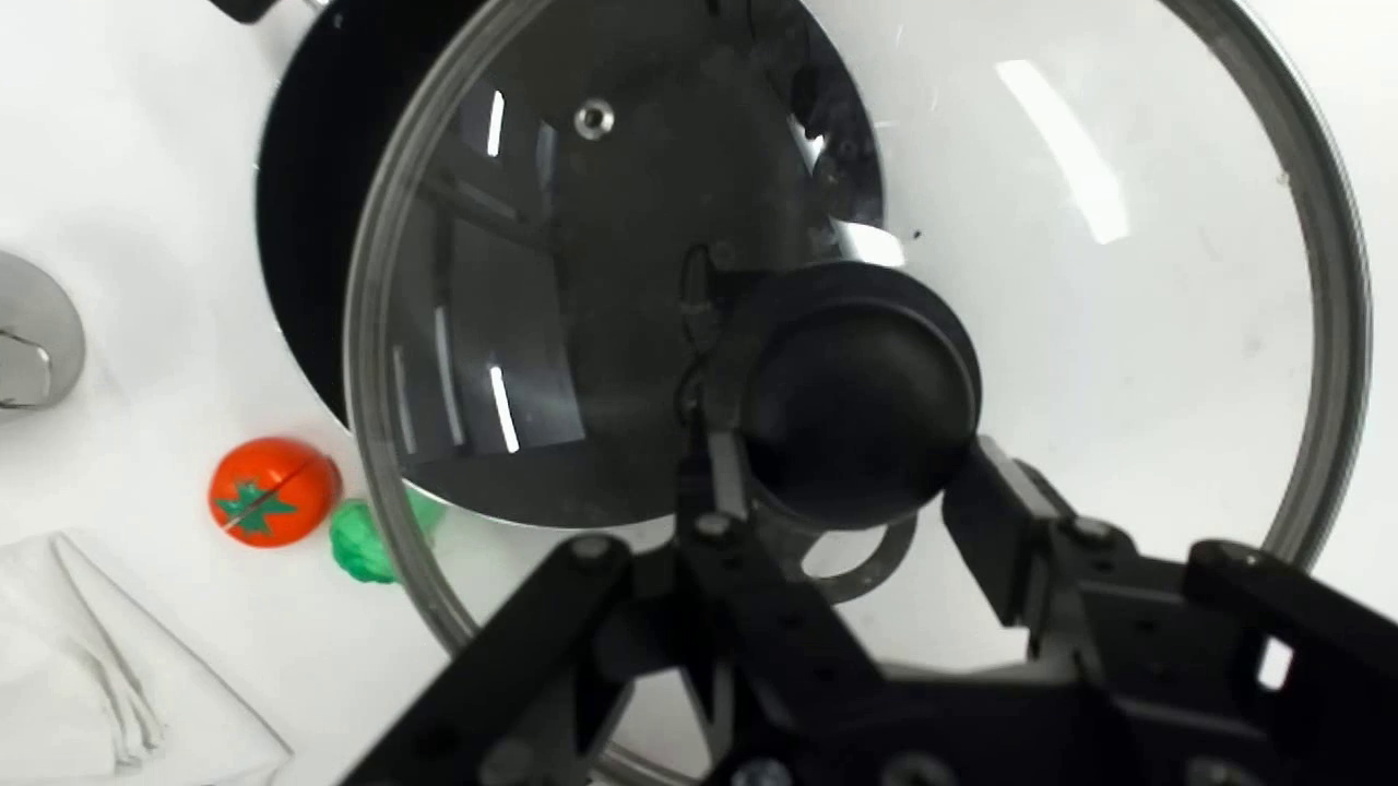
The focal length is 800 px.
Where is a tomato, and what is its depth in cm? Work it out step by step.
Location: (272, 491)
Opposite edges: (231, 449), (313, 531)
Apparent size = sqrt((313 - 231)**2 + (531 - 449)**2) = 116 px
Real size ~ 5.8 cm
Distance from the camera = focal length * real size / apparent size = 800 * 5.8 / 116 = 40.0 cm
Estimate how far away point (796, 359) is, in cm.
15.9
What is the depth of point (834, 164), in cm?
21.2
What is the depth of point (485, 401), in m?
0.222
